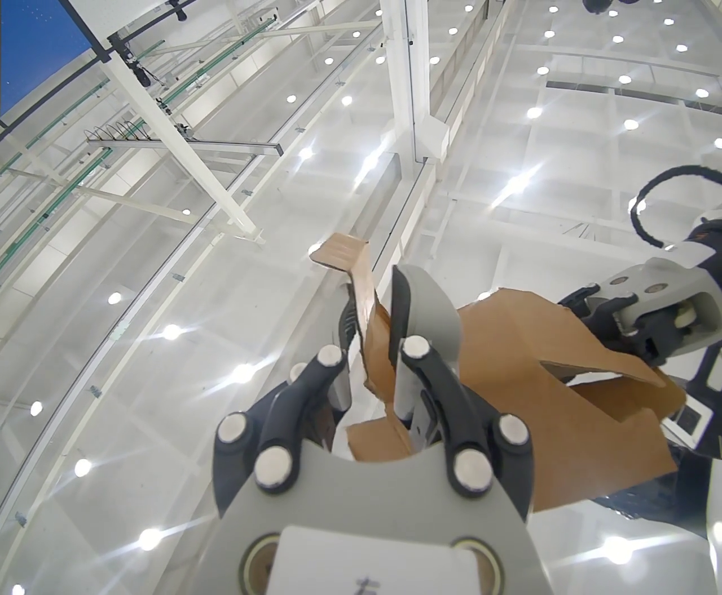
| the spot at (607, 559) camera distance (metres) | 2.48 |
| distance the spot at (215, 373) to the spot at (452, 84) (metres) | 6.67 |
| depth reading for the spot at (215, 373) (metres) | 3.64 |
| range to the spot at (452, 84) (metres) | 5.30 |
